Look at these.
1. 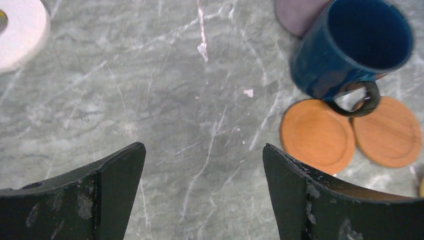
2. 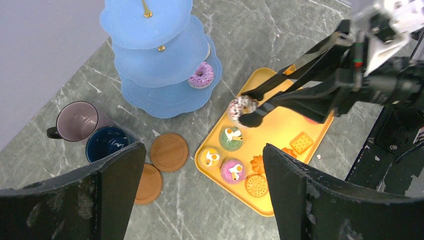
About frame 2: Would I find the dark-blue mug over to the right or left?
Left.

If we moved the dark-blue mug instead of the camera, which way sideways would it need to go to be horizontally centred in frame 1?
Left.

